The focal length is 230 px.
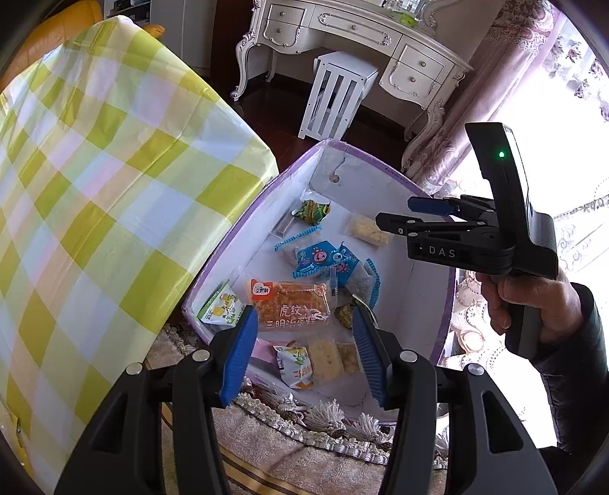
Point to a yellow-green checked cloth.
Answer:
[95,190]

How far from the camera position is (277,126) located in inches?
47.35

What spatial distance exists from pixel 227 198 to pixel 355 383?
0.28m

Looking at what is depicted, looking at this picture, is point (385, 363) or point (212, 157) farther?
point (212, 157)

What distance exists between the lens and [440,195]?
1110 mm

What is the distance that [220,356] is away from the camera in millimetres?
77

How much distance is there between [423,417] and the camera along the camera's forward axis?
4.5 centimetres

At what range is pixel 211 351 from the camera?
7.7cm

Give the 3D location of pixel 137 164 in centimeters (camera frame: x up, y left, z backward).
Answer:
(9.5, 17.8, -18.9)

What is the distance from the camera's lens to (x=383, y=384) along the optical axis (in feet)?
0.22

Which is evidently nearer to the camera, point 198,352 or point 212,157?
point 198,352

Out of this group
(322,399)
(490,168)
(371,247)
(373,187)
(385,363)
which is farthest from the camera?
(371,247)

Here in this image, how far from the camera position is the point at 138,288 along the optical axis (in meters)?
0.14

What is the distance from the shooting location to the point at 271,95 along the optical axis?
136.9 centimetres

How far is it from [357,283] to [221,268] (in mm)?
179

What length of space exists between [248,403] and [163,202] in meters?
0.18

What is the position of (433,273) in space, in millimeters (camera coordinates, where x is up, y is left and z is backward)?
(-31, -193, -316)

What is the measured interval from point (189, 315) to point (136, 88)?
0.891 ft
